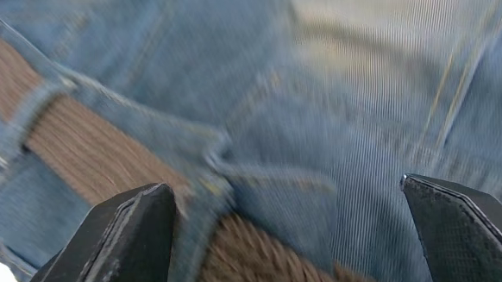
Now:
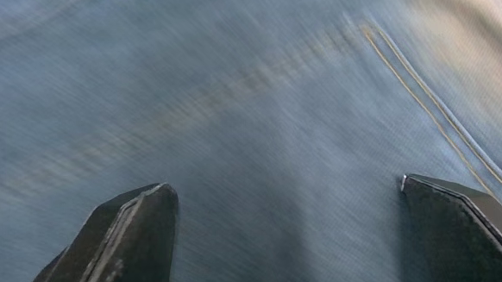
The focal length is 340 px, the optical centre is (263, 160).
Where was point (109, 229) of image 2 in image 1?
on the gripper
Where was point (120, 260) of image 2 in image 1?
on the gripper
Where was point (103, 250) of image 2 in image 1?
on the gripper
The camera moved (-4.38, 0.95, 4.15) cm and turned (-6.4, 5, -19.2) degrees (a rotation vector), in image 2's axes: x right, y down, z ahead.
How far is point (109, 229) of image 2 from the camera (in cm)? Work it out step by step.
Same point in image 1: it moves with the camera, so can't triangulate
Depth by eye ≈ 6.8 cm
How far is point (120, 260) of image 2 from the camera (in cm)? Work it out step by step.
Same point in image 1: it moves with the camera, so can't triangulate
Depth by eye ≈ 6.3 cm
